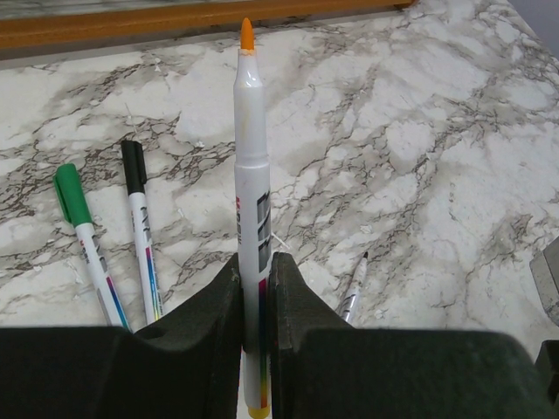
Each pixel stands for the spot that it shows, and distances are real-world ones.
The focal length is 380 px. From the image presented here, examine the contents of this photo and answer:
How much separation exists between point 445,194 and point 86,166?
0.306 metres

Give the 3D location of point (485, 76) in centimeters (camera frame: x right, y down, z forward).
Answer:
(25.9, -16.8, 47.7)

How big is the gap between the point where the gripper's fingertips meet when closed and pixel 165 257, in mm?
115

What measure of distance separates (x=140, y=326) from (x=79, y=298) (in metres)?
0.038

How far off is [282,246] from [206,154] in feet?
0.295

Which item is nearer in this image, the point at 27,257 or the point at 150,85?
the point at 27,257

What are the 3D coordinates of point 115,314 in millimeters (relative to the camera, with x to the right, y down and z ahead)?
(-92, 59, 210)

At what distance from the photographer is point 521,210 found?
1.276ft

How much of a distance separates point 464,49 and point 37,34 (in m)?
0.471

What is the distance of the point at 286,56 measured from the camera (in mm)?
363

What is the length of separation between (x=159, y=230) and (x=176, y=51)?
163 mm

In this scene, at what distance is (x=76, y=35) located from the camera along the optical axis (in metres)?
0.268

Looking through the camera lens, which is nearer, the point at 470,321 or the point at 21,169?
the point at 21,169

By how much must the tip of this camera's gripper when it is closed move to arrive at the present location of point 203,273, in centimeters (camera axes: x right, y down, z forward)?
(-4.2, 2.2, 9.8)

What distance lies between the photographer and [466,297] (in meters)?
0.316

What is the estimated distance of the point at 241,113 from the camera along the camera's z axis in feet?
0.320

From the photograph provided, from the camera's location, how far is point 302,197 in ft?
0.983

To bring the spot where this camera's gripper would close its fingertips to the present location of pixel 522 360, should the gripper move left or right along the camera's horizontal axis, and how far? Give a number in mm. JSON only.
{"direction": "right", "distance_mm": 29}

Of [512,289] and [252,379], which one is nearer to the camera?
[252,379]

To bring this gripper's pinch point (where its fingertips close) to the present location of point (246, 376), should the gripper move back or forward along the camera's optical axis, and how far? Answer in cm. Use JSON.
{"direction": "back", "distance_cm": 2.6}

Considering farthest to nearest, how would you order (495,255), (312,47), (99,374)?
1. (312,47)
2. (495,255)
3. (99,374)

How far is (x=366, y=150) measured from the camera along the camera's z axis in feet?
1.138

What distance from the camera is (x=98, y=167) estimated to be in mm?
252

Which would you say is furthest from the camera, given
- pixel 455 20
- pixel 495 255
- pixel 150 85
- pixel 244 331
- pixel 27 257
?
pixel 455 20

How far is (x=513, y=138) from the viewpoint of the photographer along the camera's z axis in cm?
43.9

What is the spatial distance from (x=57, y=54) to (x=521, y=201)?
1.464 feet

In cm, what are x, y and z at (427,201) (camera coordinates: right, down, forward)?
(13.5, -0.8, 34.6)
